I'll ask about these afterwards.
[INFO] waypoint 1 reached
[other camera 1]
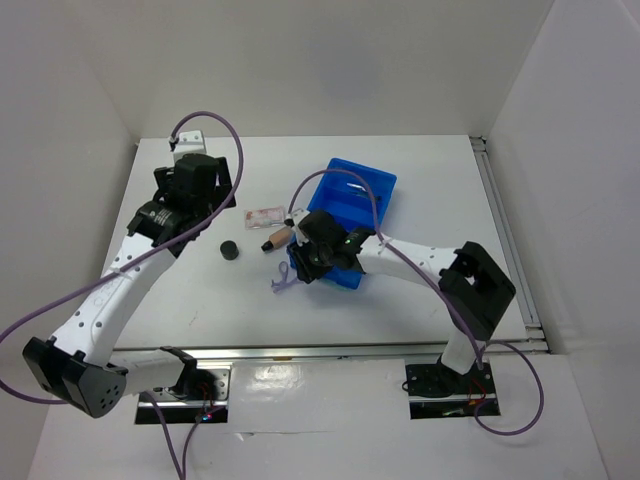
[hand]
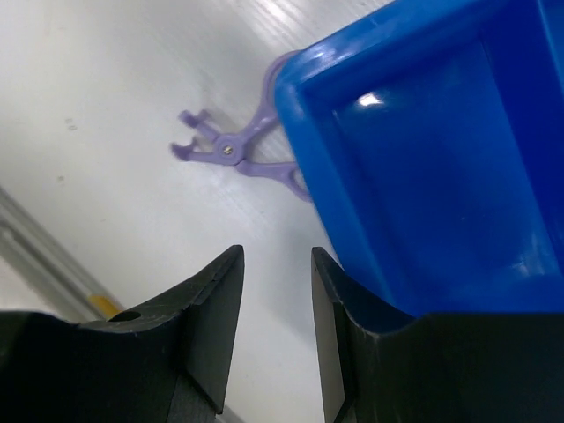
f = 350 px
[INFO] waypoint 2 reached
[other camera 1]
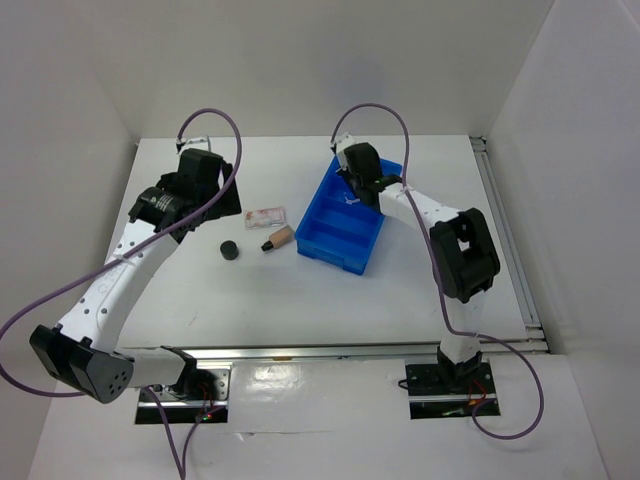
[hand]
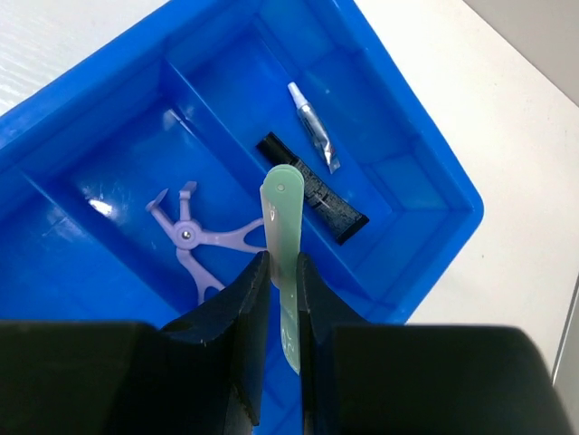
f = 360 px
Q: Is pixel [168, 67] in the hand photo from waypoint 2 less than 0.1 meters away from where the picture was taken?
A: no
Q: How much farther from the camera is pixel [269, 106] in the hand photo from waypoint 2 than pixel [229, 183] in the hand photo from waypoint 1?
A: 0.035 meters
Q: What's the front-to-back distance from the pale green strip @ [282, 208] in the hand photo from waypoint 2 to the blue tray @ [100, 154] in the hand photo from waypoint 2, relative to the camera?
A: 0.074 meters
